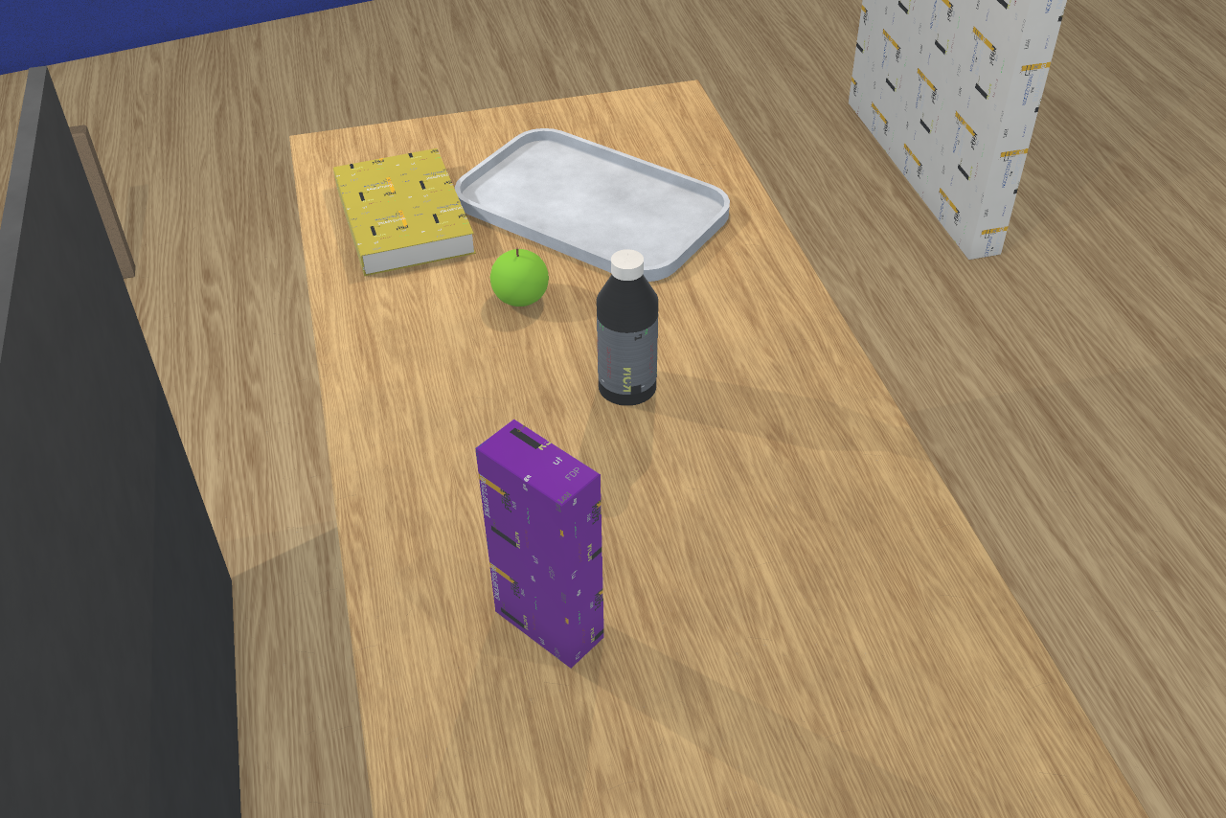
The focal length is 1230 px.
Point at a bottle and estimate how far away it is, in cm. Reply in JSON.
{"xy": [627, 332], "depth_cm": 113.9}
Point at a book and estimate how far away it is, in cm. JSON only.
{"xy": [402, 212], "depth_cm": 139.6}
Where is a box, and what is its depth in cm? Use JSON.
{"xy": [543, 540], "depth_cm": 89.6}
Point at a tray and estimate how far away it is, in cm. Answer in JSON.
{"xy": [593, 201], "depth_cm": 145.1}
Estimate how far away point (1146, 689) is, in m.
1.946
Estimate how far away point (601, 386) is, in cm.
120.6
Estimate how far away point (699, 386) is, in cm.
122.3
